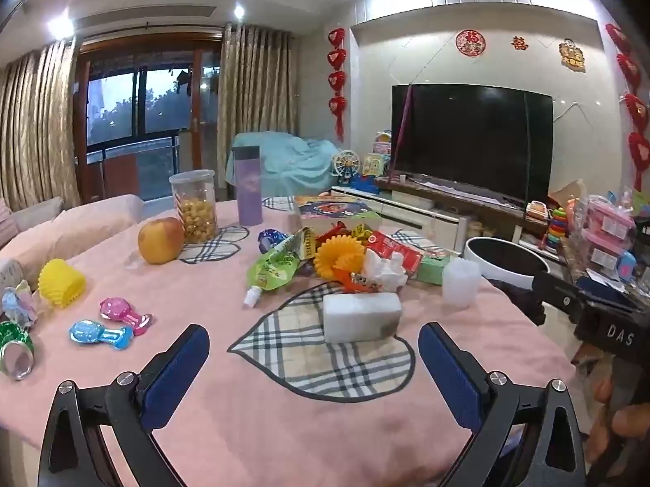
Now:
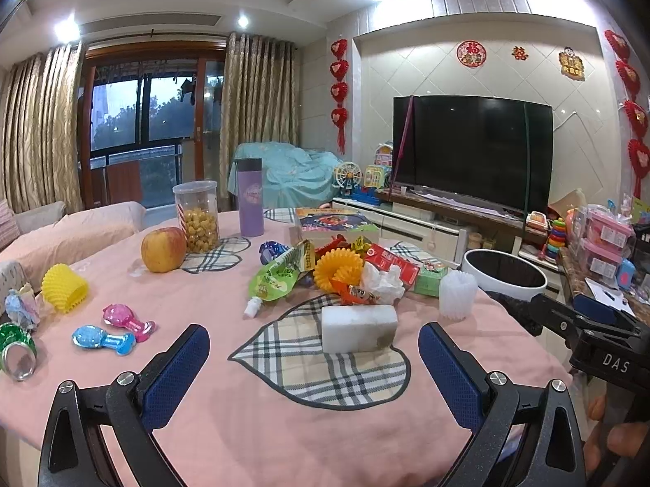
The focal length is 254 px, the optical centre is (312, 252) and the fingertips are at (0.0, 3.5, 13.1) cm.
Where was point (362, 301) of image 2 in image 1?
[365, 289]
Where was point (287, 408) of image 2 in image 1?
[289, 401]
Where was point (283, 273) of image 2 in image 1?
[283, 261]
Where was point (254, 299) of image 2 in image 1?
[254, 288]
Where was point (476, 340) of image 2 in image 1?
[480, 329]
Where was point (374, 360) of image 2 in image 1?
[378, 350]
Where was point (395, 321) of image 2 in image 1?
[399, 309]
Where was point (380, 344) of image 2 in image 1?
[384, 334]
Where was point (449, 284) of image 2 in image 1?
[452, 272]
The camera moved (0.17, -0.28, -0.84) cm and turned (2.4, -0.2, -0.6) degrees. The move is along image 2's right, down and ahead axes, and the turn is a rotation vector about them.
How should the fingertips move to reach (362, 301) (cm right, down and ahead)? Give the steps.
Same point in image 1: (365, 289)
Lens distortion: small
With the camera's turn undone = (365, 289) rotated by (-2.4, 0.2, 0.6) degrees = (366, 301)
Parallax in x = 366 − 362 = 4 px, too small to triangulate
Estimated depth ≈ 27.6 cm
Right of the camera ≈ 5.6 cm
Down from the camera ≈ 5.5 cm
Offset = (right, down, depth) − fingertips = (5.6, 5.5, 27.6) − (0.0, 3.5, 13.1) = (5.6, 2.0, 14.5) cm
Between the fingers? no
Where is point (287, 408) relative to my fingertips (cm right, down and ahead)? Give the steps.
Same point in image 1: (289, 401)
Lens distortion: too large to triangulate
Estimated depth ≈ 18.5 cm
Right of the camera ≈ -2.1 cm
Down from the camera ≈ 13.2 cm
Offset = (right, down, depth) − fingertips = (-2.1, 13.2, 18.5) − (0.0, 3.5, 13.1) = (-2.1, 9.7, 5.4) cm
Between the fingers? no
